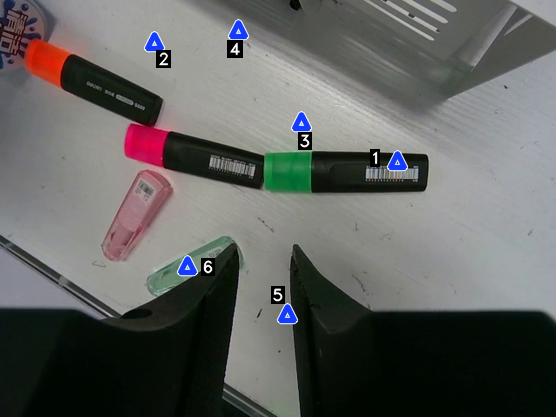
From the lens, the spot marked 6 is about 10.2 inches away.
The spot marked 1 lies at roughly 8.4 inches from the camera.
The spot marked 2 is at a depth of 9.5 inches.
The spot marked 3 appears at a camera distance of 9.1 inches.
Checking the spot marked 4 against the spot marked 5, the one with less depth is the spot marked 4.
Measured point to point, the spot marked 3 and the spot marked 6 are 5.4 inches apart.
